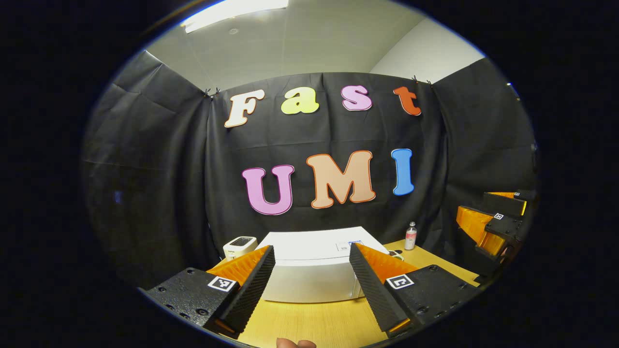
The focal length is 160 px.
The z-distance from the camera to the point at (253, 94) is 82.6 centimeters.
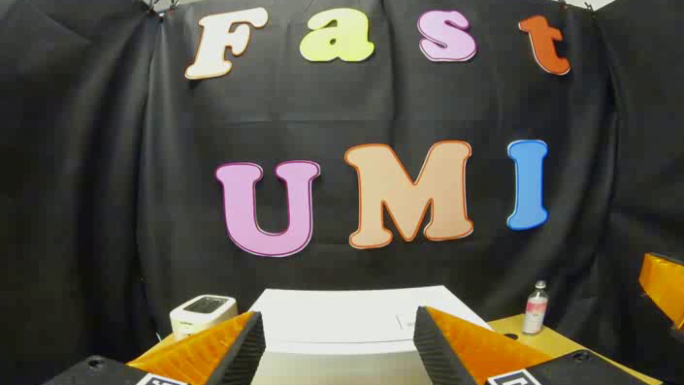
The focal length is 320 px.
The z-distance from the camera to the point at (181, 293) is 82.6 centimeters.
